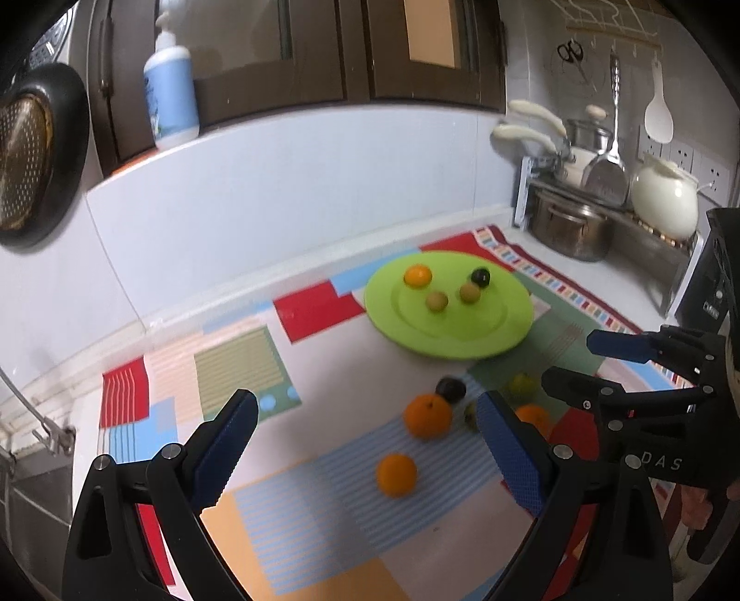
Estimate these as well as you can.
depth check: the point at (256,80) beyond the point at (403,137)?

no

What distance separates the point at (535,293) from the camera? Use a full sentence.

Judging by eye, the point at (535,293) is 37.1 cm from the camera.

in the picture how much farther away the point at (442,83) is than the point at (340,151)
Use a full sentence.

Along the depth axis, the point at (442,83) lies beyond the point at (340,151) by 5.5 cm.

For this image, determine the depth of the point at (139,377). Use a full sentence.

Seen from the camera, the point at (139,377) lies at a depth of 28.0 cm.

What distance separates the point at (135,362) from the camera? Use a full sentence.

In camera coordinates, the point at (135,362) has a depth of 29.1 cm.

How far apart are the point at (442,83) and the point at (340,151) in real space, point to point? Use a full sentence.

The Euclidean distance from the point at (442,83) to the point at (340,151) measures 27.7 cm.

